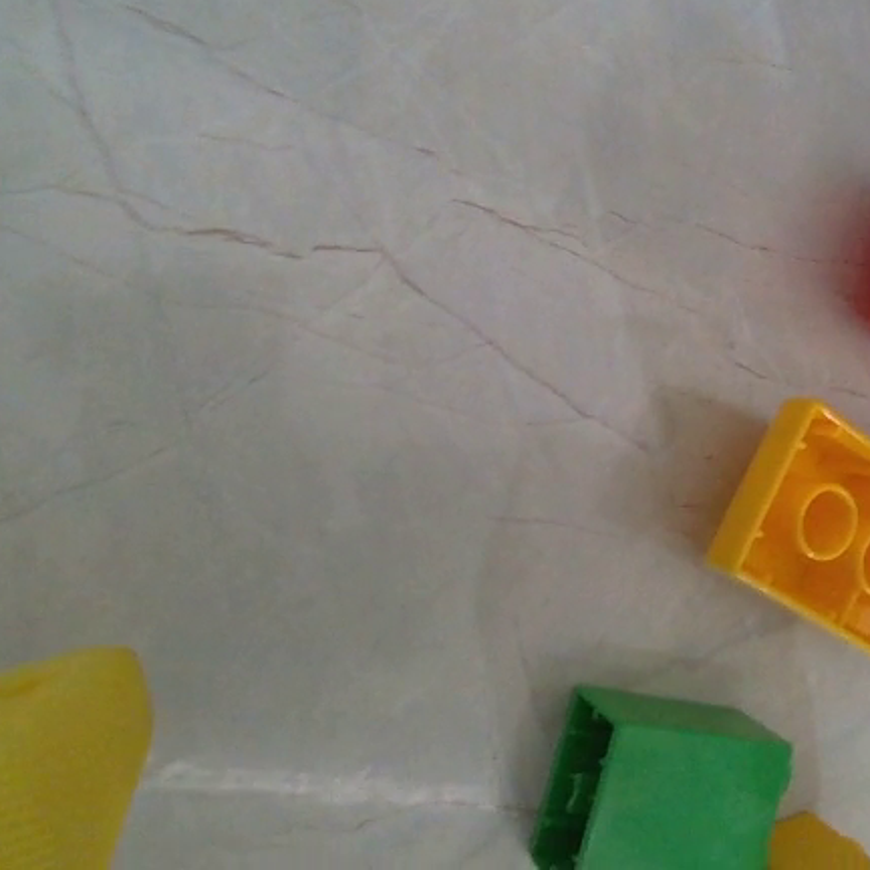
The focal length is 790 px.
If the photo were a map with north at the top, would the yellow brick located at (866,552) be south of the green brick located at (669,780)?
No.
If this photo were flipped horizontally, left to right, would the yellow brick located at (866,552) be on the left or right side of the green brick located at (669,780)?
Left.
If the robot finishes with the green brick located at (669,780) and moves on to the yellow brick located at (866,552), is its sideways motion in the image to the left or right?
Right.
